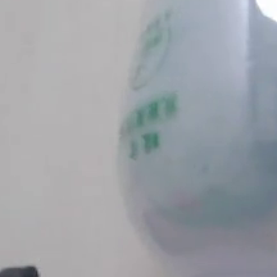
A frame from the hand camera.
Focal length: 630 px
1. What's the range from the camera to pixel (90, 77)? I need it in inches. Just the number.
8
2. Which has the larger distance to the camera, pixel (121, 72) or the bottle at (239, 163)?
pixel (121, 72)
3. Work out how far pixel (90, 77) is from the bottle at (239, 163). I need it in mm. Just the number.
112
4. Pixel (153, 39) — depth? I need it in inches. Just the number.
4
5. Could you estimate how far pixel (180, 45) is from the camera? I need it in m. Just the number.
0.10
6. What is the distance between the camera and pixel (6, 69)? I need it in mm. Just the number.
216
